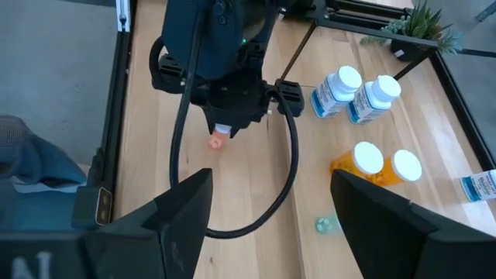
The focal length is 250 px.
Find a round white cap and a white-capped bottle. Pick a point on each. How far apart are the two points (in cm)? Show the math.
Round white cap: at (386, 87), depth ≈ 37.5 cm
White-capped bottle: at (333, 95), depth ≈ 37.9 cm
Gap across the image ≈ 7.9 cm
Depth gap = 37.9 − 37.5 = 0.4 cm
Straight-line distance = √(gap across the image² + depth gap²) = √(7.9² + 0.4²) = 7.9 cm
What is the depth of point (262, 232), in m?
0.37
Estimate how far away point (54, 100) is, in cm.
116.4
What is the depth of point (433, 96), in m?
0.60
